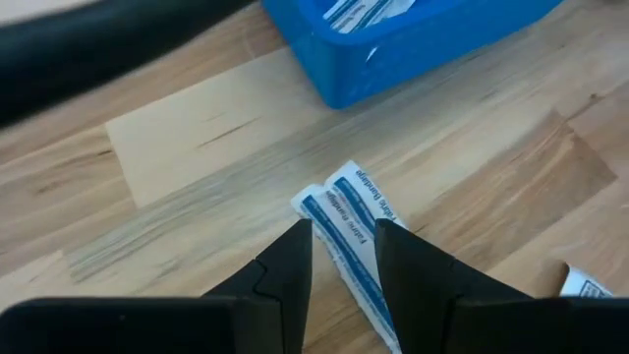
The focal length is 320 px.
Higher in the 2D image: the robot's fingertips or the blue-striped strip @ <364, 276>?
The robot's fingertips are higher in the 2D image.
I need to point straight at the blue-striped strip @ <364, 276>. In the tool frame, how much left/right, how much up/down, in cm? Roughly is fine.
The alignment correction needed for the blue-striped strip @ <364, 276> in gripper coordinates is 1 centimetre right and 2 centimetres down.
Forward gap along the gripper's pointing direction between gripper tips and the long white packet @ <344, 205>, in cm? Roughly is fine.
Measured along the approach axis, the fingertips are short of the long white packet @ <344, 205> by 2 centimetres.
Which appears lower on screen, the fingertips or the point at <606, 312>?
The point at <606, 312> is lower in the photo.
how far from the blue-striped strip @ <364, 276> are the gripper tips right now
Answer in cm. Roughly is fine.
The gap from the gripper tips to the blue-striped strip @ <364, 276> is around 2 centimetres.
